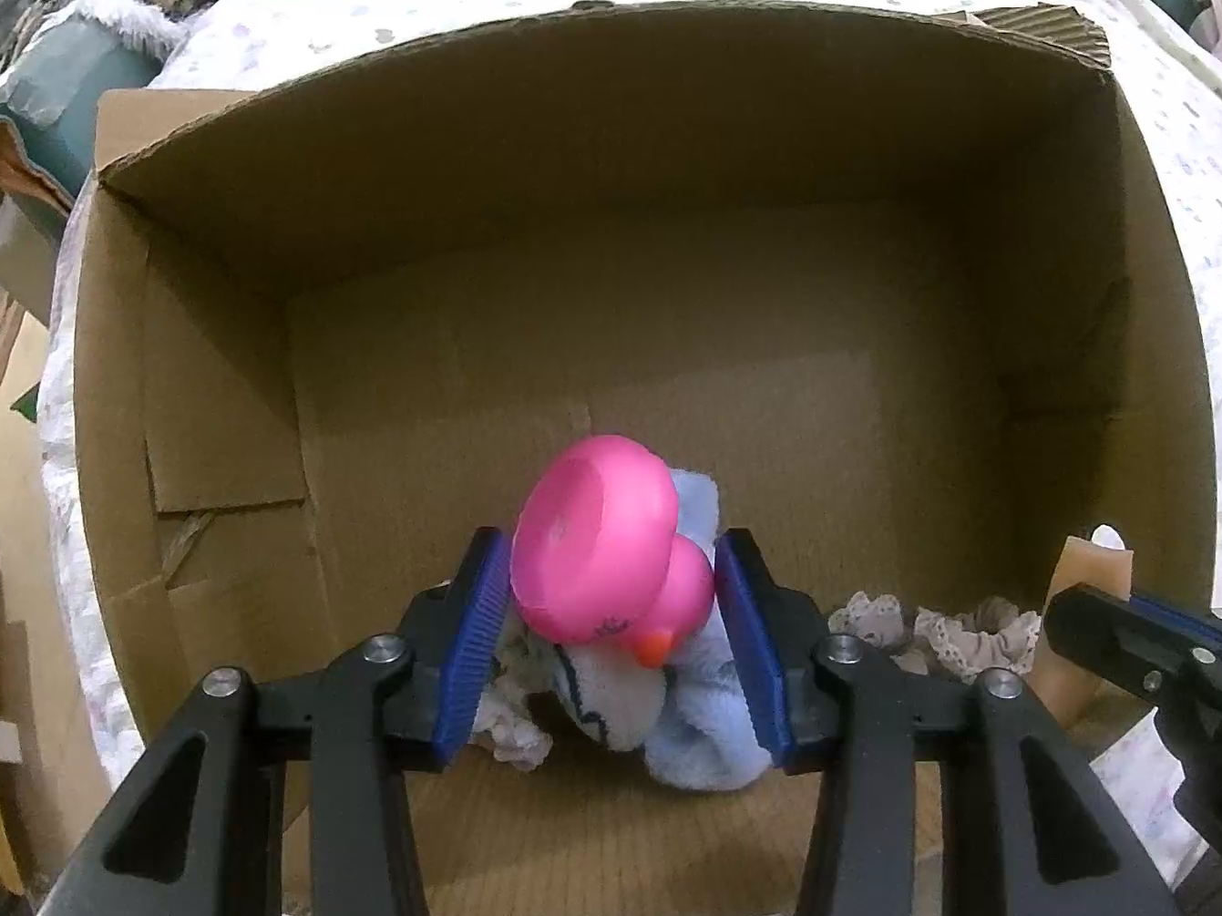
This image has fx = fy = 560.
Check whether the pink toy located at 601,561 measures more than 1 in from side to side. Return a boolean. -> true
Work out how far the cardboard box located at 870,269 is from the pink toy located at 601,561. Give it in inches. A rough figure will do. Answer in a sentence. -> A straight line from the cardboard box located at 870,269 to the pink toy located at 601,561 would be 6 in long.
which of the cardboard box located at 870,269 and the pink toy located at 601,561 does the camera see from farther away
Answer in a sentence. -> Between the cardboard box located at 870,269 and the pink toy located at 601,561, the more distant from the lens is the cardboard box.
